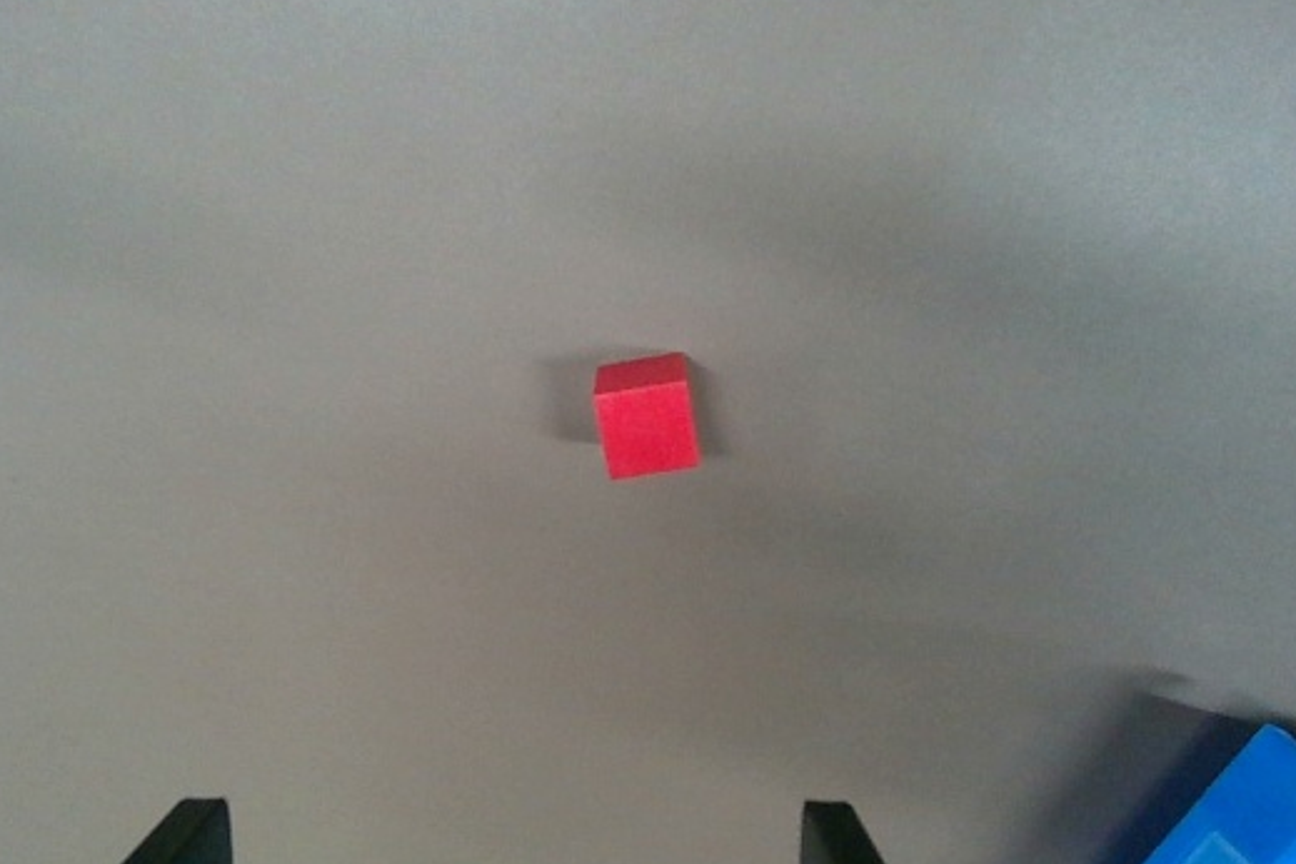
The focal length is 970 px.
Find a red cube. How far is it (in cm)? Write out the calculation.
Location: (640, 398)
Opposite edges: (636, 361), (654, 472)
Size in the image = √((654 - 636)² + (472 - 361)²) = 112 px
True size ≈ 4.2 cm
Distance from the camera = focal length × true size / size in the image = 970 × 4.2 / 112 = 36.4 cm
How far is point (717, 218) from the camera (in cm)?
34.9
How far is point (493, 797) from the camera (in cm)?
47.7
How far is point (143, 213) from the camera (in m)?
0.363
